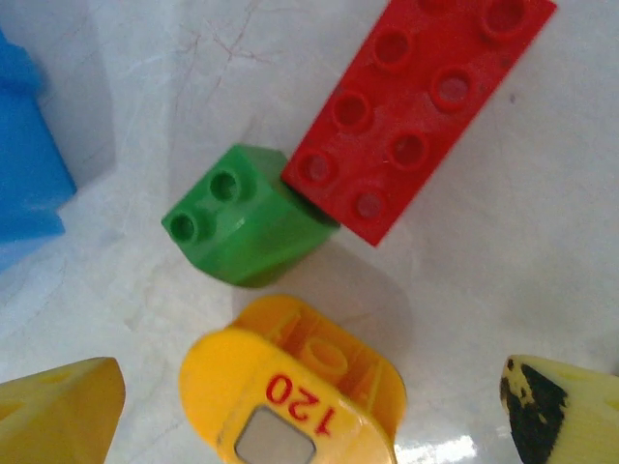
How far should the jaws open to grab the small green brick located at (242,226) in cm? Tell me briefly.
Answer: Roughly 3.2 cm.
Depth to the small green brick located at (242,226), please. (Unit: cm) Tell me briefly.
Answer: Around 9.3 cm.
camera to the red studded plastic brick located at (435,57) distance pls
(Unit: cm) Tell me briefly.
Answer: Roughly 8.2 cm from the viewpoint.
